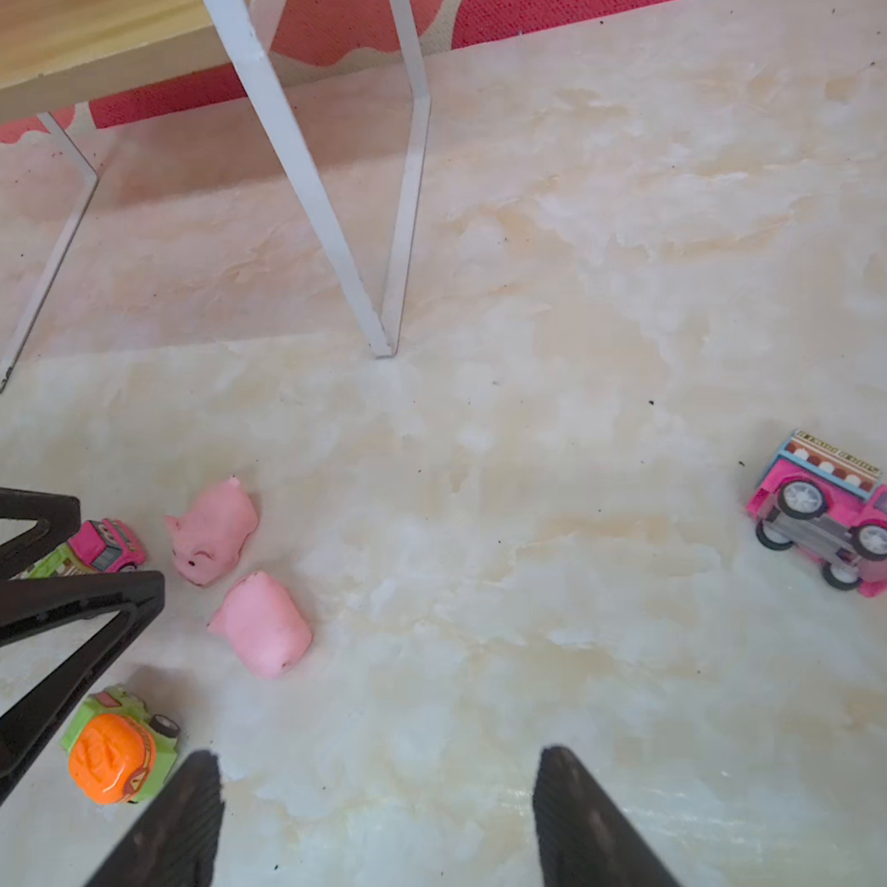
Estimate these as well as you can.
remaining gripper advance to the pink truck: 0.10 meters
